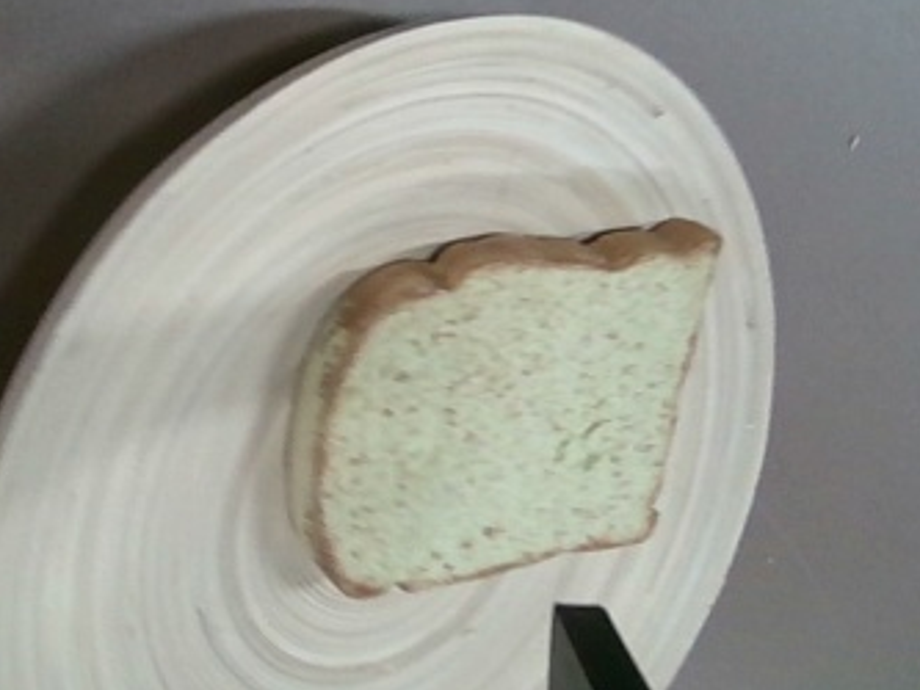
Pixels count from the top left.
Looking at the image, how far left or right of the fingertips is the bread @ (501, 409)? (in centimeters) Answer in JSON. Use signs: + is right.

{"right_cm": 7.0}

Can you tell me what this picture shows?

A slice of bread with a brown crust lies on a round, pale plate with a ringed pattern, set on a grey surface, with a dark gripper tip at the bottom edge.

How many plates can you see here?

Just one.

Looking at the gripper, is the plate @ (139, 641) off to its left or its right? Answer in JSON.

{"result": "left"}

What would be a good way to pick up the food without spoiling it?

Grip the bread lightly by its opposite crust edges so that it doesn't get squashed or torn.

